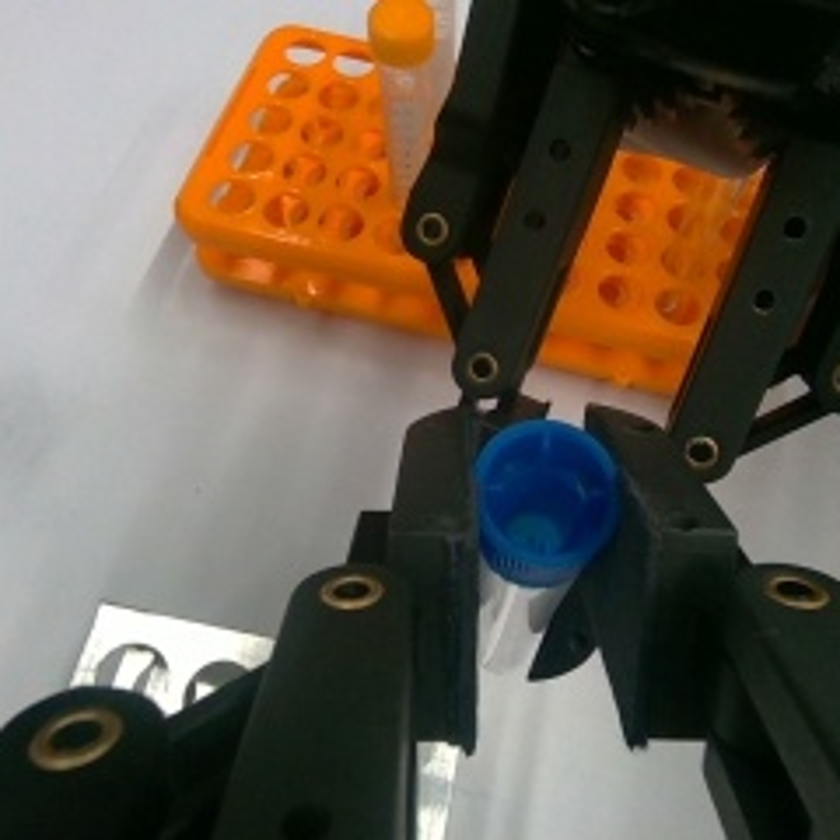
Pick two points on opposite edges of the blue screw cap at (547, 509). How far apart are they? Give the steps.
True size ≈ 1.9 cm
Edge pixels: (547, 421), (547, 586)
Apparent size = 586 - 421 = 165 px
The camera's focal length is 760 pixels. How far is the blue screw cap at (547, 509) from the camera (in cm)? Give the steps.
Distance = focal length * true size / apparent size = 760 * 1.9 / 165 = 8.8 cm
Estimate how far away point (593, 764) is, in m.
0.262
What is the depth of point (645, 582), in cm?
7.7
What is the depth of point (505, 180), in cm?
11.8
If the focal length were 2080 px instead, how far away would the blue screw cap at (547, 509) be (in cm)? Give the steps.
Distance = focal length * true size / apparent size = 2080 * 1.9 / 165 = 24.0 cm
